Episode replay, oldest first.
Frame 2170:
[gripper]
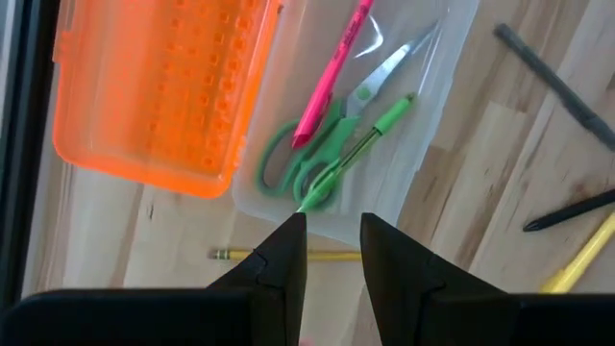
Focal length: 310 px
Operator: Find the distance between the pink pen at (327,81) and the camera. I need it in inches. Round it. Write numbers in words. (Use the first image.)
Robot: ten inches
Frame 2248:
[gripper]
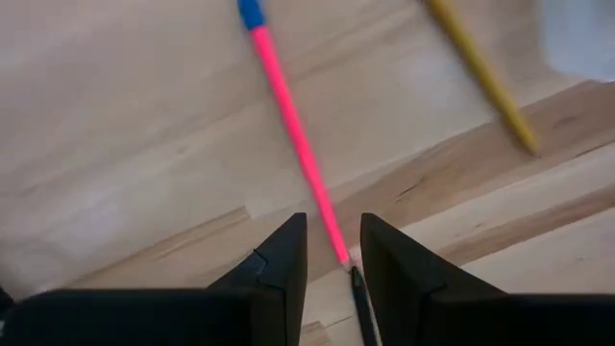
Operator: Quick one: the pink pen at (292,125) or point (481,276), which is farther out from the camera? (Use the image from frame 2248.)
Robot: point (481,276)
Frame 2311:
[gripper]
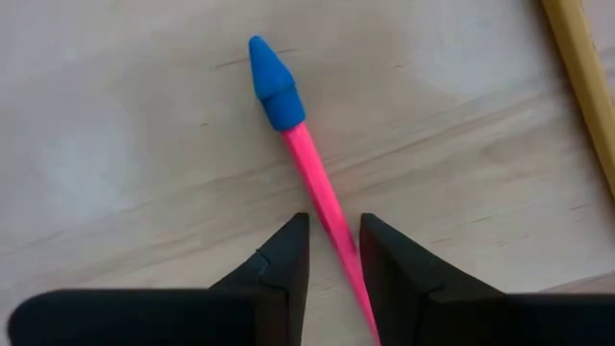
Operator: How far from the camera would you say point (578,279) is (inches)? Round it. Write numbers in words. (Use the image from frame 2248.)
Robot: nine inches
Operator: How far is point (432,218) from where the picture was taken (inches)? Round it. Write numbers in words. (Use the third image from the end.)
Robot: eleven inches
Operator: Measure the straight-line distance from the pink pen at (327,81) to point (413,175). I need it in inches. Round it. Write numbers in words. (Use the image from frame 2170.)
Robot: four inches
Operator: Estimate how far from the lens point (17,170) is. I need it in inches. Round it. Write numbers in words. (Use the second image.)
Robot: seven inches
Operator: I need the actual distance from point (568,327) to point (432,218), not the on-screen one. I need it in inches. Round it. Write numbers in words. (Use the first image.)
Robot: ten inches
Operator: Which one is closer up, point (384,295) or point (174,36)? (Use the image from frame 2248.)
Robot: point (384,295)
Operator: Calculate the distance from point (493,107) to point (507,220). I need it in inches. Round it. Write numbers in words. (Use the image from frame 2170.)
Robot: four inches
